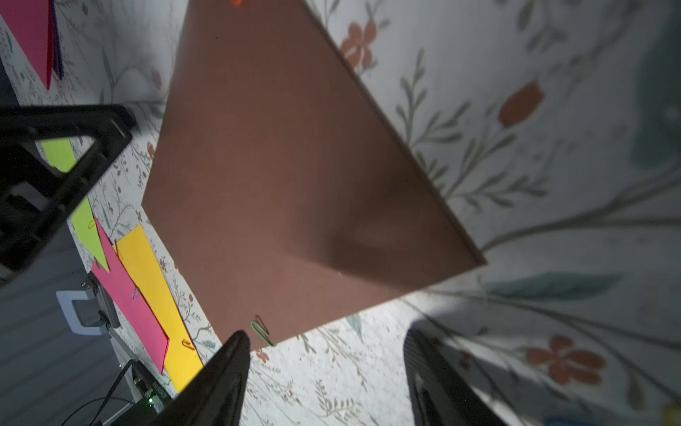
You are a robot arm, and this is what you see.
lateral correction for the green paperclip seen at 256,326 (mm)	left 51
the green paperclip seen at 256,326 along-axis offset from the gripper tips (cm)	5
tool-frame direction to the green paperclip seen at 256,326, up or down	down
